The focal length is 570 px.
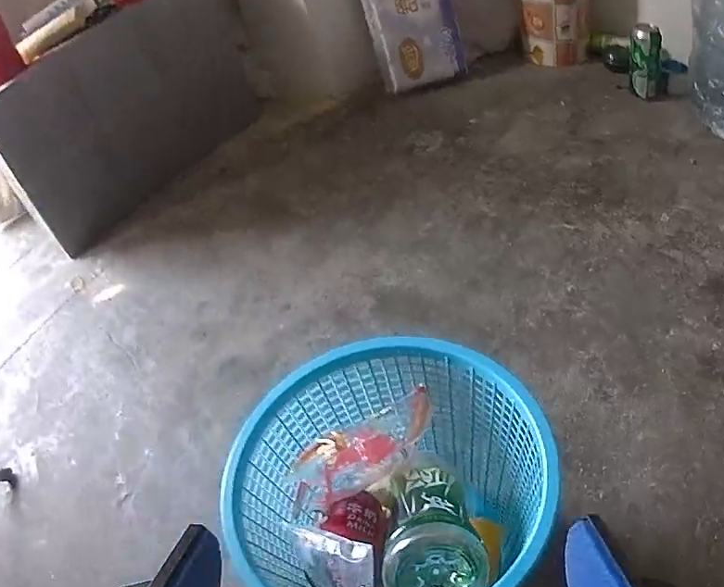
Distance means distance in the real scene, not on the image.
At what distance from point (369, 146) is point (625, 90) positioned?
582 mm

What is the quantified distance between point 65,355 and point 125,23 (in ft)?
2.123

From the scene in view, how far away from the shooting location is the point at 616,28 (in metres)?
1.215

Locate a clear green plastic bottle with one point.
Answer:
(430,563)

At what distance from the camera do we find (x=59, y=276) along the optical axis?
42.98 inches

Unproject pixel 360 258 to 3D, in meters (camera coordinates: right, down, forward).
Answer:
(-0.003, -0.054, 0.886)

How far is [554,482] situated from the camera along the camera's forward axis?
355mm

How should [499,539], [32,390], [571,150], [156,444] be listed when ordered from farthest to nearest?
[571,150], [32,390], [156,444], [499,539]

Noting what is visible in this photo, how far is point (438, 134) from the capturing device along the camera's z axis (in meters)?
1.100

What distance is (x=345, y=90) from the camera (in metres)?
1.301

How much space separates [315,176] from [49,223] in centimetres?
55.5

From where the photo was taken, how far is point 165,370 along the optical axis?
32.28 inches

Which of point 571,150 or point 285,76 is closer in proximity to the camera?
point 571,150

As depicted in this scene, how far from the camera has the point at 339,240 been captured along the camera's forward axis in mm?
928

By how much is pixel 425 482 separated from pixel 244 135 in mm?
1049

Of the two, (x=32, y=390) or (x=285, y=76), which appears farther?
(x=285, y=76)

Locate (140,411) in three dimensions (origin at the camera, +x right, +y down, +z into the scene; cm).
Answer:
(-32.4, 16.2, 77.6)

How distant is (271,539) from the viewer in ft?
1.348
